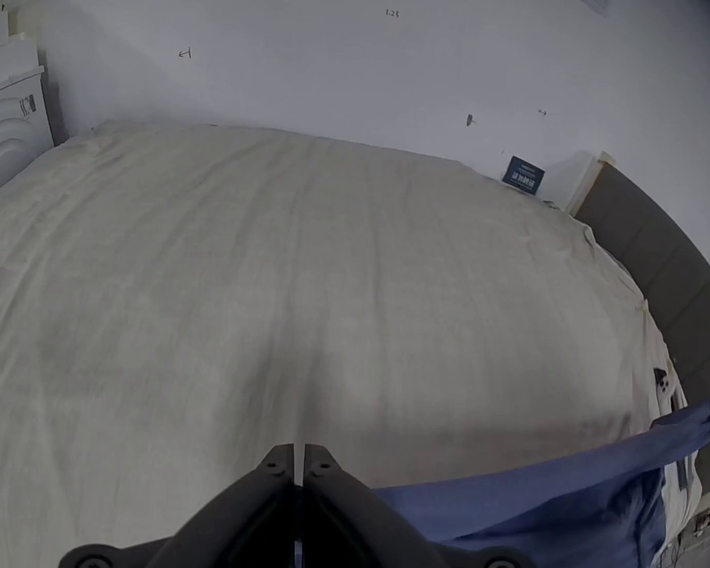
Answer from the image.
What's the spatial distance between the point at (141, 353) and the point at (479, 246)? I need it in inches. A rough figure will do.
23in
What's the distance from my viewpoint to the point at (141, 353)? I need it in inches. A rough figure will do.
9in
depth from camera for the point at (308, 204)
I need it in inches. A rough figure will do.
20in
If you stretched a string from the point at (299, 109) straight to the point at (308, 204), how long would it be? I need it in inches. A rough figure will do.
23in
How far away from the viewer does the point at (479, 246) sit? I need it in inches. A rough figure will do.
22in
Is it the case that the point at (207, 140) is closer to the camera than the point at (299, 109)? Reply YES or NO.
YES
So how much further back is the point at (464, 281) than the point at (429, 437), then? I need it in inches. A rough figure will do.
8in
